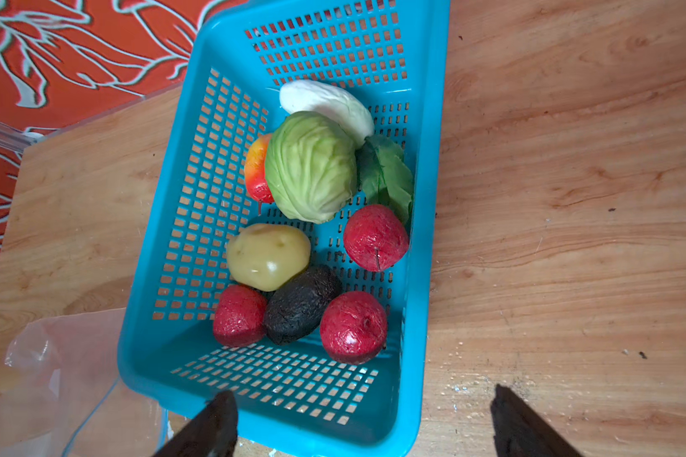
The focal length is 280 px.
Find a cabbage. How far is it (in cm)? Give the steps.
Position in the image: (309, 164)
Opposite edges: (266, 158), (356, 175)
Size in pixels = sqrt((356 - 266)**2 + (175 - 158)**2) = 92 px
Physical size ~ 8.7 cm
Depth = focal length * physical size / size in pixels = 280 * 8.7 / 92 = 26.5 cm
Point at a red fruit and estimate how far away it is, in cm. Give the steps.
Position in the image: (354, 317)
Opposite edges: (320, 327), (386, 327)
Size in pixels = 386 - 320 = 66 px
Physical size ~ 5.7 cm
Depth = focal length * physical size / size in pixels = 280 * 5.7 / 66 = 24.2 cm
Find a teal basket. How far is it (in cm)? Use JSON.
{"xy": [318, 408], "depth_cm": 20.1}
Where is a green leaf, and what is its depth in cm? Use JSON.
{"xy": [385, 174], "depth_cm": 27.7}
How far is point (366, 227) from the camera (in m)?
0.244
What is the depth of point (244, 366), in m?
0.257
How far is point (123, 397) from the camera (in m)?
0.374
